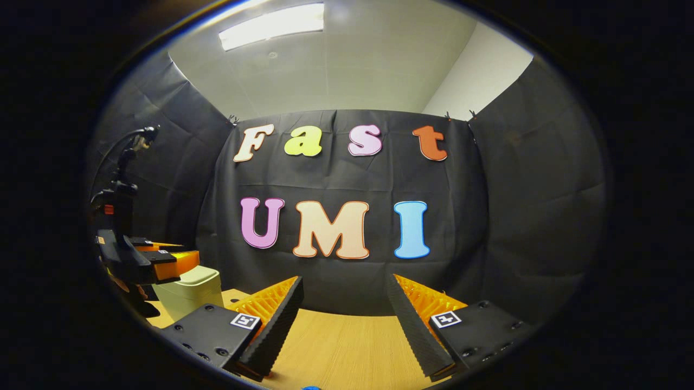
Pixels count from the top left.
The spot at (458, 174) is it farther from camera than the spot at (390, 98)?
Answer: nope
Compute the depth difference, the spot at (418, 110) minus the spot at (371, 317). Give it in m. Answer in a sentence.
Answer: The spot at (418, 110) is farther from the camera than the spot at (371, 317) by 1.61 m.
Now determine: the spot at (313, 77) or the spot at (221, 102), which is farther from the camera? Answer in a sentence.
Answer: Of the two, the spot at (313, 77) and the spot at (221, 102), the farther is the spot at (221, 102).
what depth is the spot at (325, 310) at
Give it in m. Answer in a sentence.
Answer: From the lens, the spot at (325, 310) is about 0.68 m away.
Judging from the image, how far is the spot at (325, 310) from the spot at (371, 317)? Give it in m. Answer in a sentence.
Answer: A string stretched from the spot at (325, 310) to the spot at (371, 317) would measure 0.21 m.
